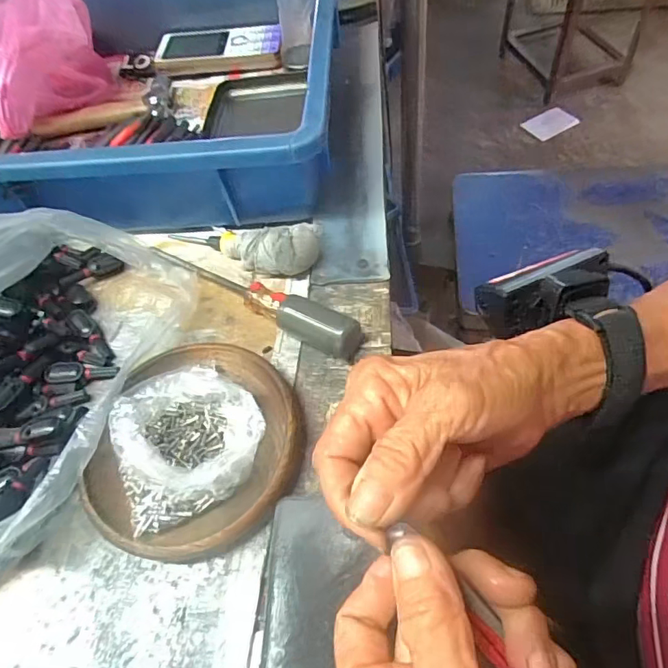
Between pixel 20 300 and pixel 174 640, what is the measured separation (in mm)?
224

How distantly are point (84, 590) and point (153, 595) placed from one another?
3.8 cm

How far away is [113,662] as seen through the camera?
22.4 cm

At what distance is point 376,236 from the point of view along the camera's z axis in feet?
1.120

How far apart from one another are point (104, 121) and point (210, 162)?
219mm

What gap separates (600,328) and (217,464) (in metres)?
0.193

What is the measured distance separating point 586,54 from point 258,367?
67.02 inches

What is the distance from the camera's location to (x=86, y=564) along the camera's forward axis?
25.0cm

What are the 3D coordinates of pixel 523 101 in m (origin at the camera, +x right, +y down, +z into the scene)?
(0.563, -0.689, 1.482)

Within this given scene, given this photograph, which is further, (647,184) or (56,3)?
(647,184)

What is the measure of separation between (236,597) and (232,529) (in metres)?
0.031

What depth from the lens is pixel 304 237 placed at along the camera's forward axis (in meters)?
0.321

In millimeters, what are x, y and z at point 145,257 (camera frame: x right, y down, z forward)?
(-133, -54, 352)

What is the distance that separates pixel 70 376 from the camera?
1.000 feet

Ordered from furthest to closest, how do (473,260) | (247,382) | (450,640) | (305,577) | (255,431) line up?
(473,260) > (247,382) > (255,431) > (305,577) > (450,640)

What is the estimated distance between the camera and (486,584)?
0.168 metres

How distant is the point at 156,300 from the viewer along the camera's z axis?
33.8cm

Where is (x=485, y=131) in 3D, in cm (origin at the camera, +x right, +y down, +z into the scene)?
(43.2, -57.6, 141.7)

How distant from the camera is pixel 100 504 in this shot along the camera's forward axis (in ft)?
0.818

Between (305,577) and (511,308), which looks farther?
(511,308)

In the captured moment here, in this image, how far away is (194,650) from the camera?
222 mm

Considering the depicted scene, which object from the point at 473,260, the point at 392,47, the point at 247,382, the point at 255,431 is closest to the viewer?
the point at 255,431

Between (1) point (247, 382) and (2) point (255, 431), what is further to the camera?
(1) point (247, 382)
